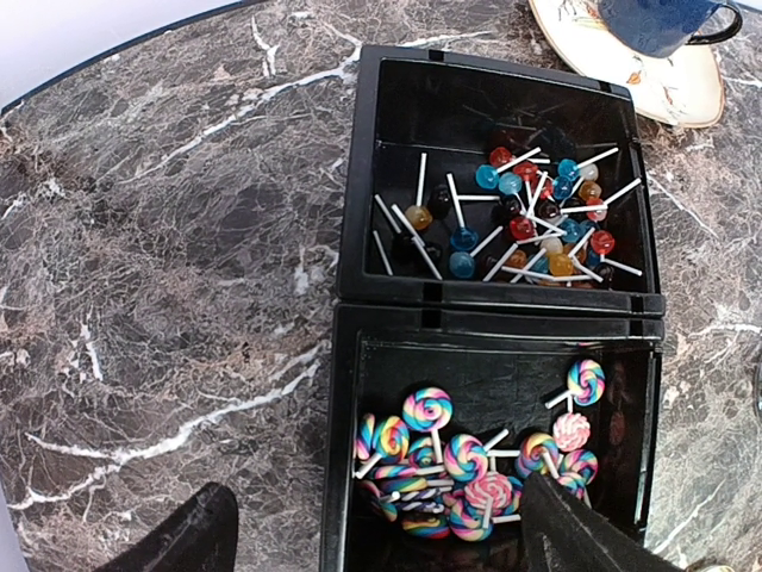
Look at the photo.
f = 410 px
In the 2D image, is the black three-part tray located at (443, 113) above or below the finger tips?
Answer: Above
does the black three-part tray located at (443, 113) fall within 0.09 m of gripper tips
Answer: Nope
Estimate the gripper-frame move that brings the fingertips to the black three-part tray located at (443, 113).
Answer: Right by 0.036 m, up by 0.089 m, forward by 0.164 m
